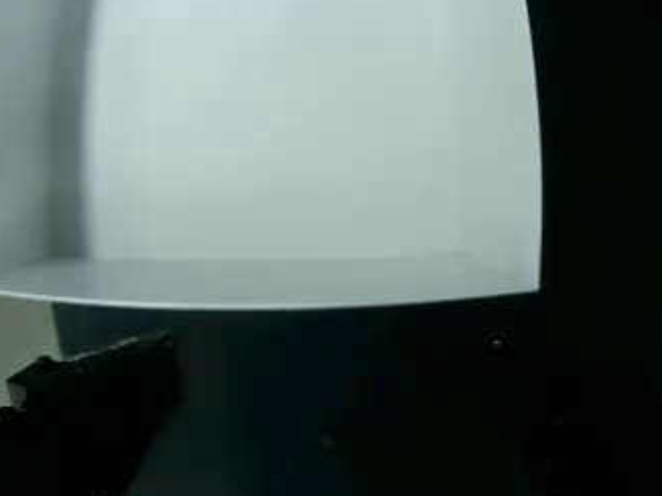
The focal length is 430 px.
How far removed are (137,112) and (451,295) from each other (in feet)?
0.951

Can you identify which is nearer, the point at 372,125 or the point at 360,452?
the point at 372,125

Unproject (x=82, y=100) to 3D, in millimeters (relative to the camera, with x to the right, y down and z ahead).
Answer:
(-227, -127, 325)

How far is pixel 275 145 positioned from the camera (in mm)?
334

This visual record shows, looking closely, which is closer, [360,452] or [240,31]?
[240,31]

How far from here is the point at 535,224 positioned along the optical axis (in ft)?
0.676

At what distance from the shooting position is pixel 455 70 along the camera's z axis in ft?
1.042

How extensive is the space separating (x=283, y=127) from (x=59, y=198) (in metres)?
0.220

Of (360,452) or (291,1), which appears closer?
(291,1)

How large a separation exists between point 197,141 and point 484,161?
0.734ft

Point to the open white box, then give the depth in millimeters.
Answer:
[258, 80], 326 millimeters

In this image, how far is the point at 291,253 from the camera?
347mm

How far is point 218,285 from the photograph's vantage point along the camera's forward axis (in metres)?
0.256

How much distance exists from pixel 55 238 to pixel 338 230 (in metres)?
0.263

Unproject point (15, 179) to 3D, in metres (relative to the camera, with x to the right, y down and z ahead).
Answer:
(-0.265, -0.048, 0.286)

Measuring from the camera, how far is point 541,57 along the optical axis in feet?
1.073

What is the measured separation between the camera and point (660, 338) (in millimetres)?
368

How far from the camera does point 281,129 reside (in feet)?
1.091
